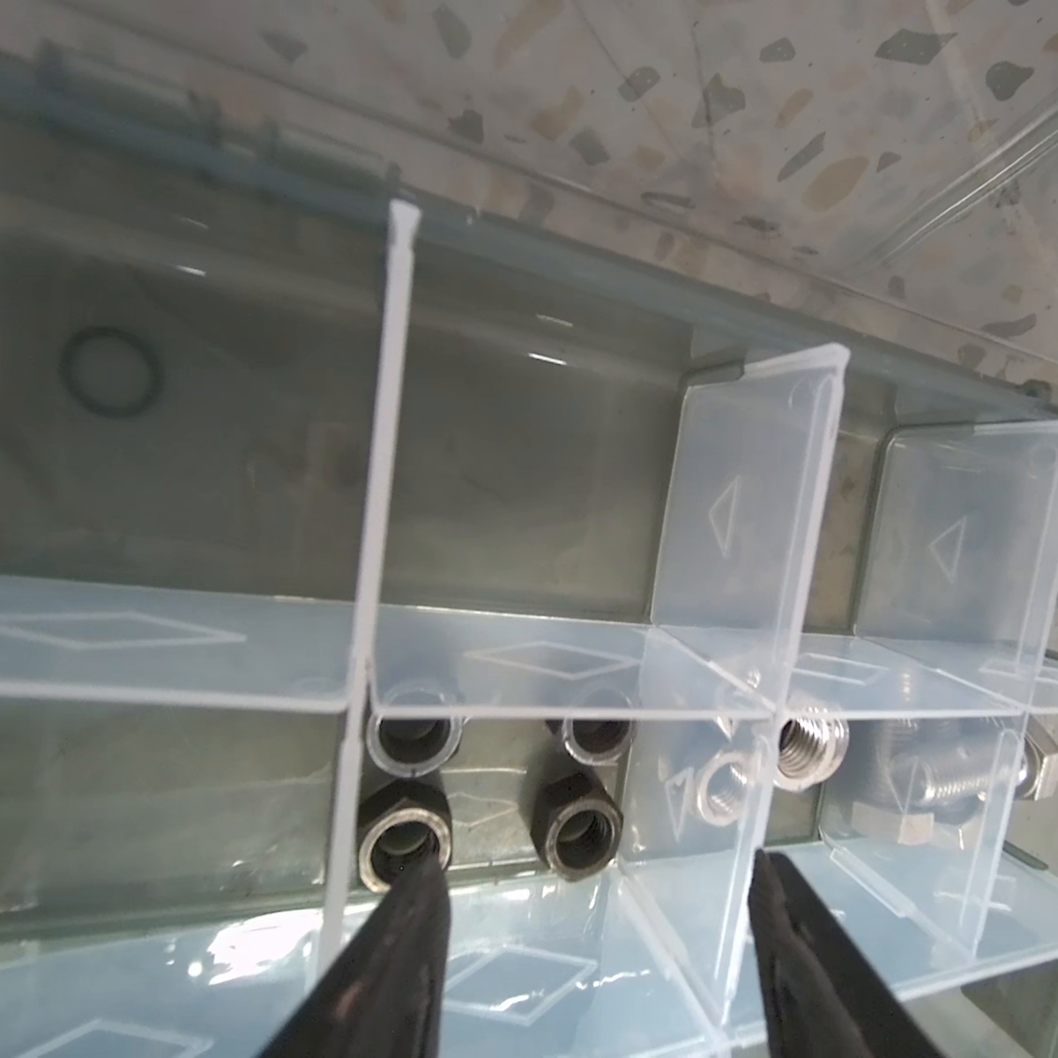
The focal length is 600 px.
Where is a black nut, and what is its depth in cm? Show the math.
Location: (577, 817)
Endpoints: (545, 785), (603, 866)
Span in pixels = √((603 - 545)² + (866 - 785)²) = 100 px
Real span ≈ 2.4 cm
Distance from the camera = focal length × real span / span in pixels = 600 × 2.4 / 100 = 14.4 cm
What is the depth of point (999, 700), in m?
0.142
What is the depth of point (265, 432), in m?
0.122
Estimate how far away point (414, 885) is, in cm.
8.6
